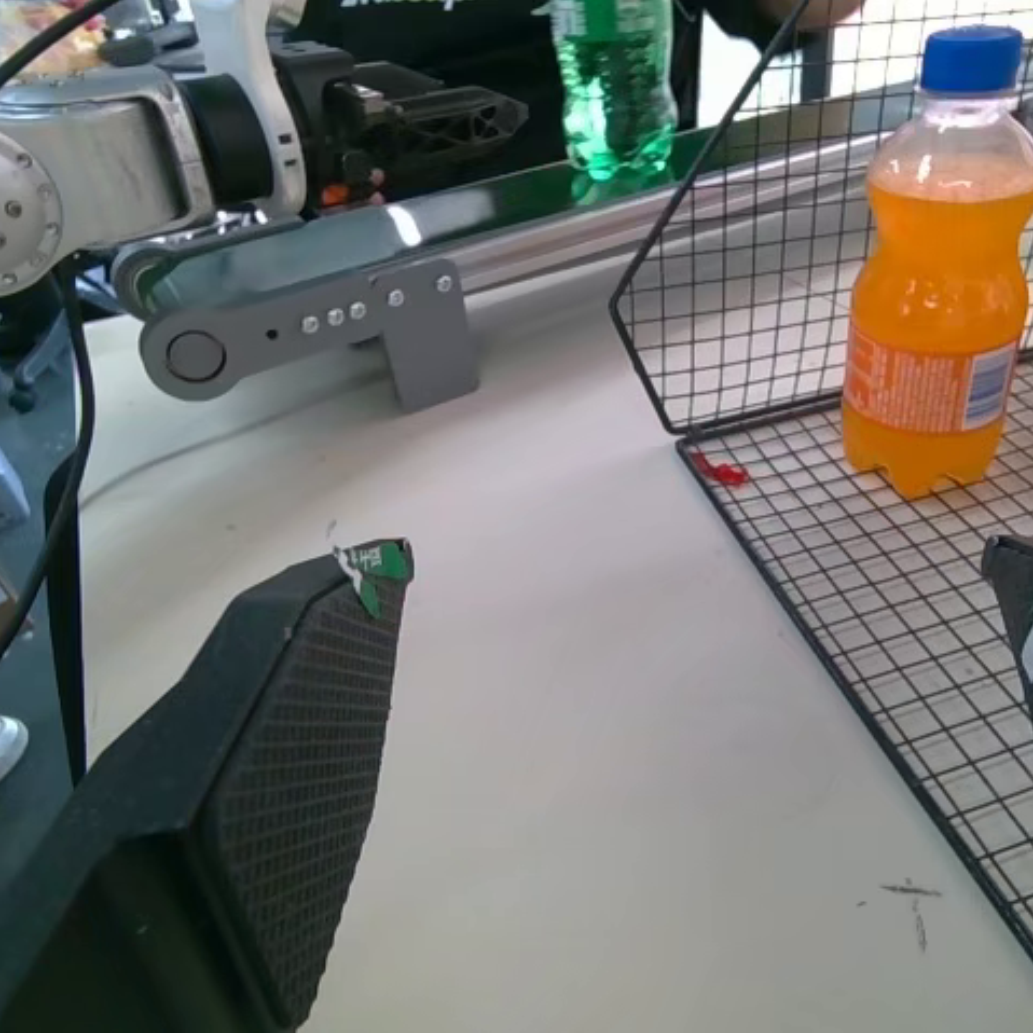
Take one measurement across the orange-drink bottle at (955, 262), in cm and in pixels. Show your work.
Real size: about 5.1 cm
Endpoints: (871, 250), (1025, 273)
Size in pixels = sqrt((1025 - 871)^2 + (273 - 250)^2) = 156 px
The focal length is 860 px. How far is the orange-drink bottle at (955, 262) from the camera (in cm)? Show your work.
Depth = focal length * real size / size in pixels = 860 * 5.1 / 156 = 28.1 cm
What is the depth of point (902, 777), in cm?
23.3
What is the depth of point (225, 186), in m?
0.345
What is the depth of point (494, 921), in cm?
21.0
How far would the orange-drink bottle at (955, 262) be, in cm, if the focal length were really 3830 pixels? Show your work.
Depth = focal length * real size / size in pixels = 3830 * 5.1 / 156 = 125.2 cm
